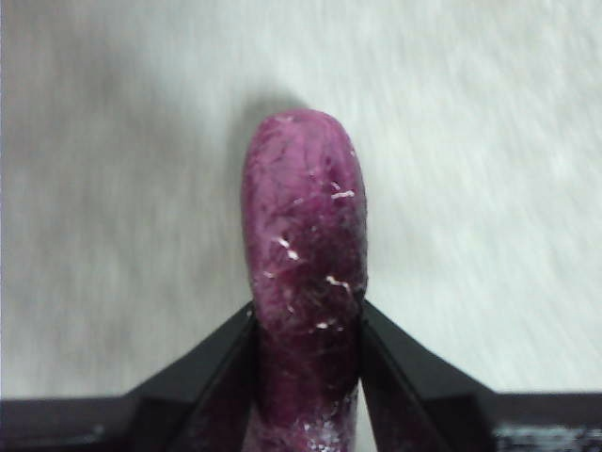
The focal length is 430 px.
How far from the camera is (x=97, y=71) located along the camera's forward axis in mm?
152

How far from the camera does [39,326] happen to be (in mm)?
148

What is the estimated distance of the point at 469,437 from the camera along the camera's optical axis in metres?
0.061

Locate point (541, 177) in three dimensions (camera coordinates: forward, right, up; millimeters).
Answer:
(169, 92, 19)

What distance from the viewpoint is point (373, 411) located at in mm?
108

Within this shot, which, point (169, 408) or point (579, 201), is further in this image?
point (579, 201)

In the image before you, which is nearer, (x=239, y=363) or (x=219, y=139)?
(x=239, y=363)

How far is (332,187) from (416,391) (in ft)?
0.164

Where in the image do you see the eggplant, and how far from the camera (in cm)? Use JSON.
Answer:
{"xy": [303, 236], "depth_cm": 10.4}

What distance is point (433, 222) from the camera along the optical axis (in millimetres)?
164

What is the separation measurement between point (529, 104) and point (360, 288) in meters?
0.112

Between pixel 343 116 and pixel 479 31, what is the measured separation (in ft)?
0.208

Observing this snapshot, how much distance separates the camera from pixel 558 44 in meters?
0.170

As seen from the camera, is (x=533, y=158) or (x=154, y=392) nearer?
(x=154, y=392)

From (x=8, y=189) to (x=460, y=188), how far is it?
6.42 inches

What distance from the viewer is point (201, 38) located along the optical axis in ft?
0.511

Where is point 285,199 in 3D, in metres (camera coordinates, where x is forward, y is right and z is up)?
(0.105, -0.006, 0.007)

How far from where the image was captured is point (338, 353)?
109 mm
